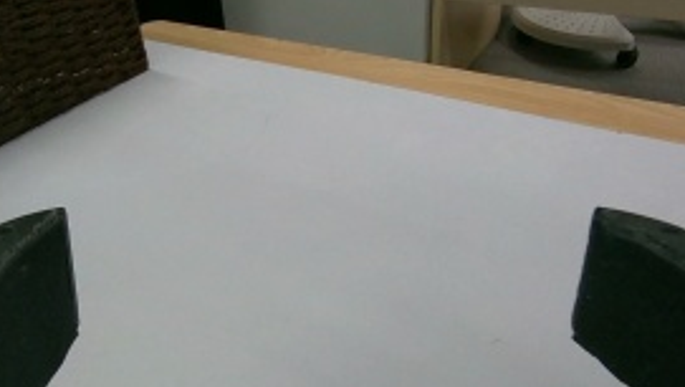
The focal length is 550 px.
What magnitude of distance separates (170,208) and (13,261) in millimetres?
308

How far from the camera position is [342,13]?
5.344 feet

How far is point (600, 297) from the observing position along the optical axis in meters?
0.094

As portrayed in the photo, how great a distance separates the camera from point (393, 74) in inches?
21.84

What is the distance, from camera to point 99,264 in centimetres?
32.8

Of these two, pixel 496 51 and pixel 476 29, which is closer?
pixel 476 29

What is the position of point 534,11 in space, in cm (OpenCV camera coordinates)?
(62.1, -59.8, 188.7)

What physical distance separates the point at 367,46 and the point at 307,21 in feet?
0.676

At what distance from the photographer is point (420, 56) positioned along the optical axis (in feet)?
5.270

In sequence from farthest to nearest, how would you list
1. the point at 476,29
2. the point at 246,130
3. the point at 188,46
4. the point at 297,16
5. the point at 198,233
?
the point at 476,29, the point at 297,16, the point at 188,46, the point at 246,130, the point at 198,233

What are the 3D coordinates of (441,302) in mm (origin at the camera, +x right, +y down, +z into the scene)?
(51, 57, 296)

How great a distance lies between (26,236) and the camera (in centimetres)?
7.6

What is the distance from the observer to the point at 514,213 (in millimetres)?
350

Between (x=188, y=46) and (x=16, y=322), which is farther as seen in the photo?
(x=188, y=46)

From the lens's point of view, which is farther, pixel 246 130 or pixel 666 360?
pixel 246 130

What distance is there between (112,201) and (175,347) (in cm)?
15.0

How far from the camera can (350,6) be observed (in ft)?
5.278

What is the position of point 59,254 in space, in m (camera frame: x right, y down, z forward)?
(-0.045, 0.010, 0.082)

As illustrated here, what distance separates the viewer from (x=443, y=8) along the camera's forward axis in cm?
153.6

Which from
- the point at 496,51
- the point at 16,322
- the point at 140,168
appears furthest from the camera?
the point at 496,51

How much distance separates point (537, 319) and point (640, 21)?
6.881ft

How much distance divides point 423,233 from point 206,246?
0.134m

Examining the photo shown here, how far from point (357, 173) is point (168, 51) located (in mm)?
323
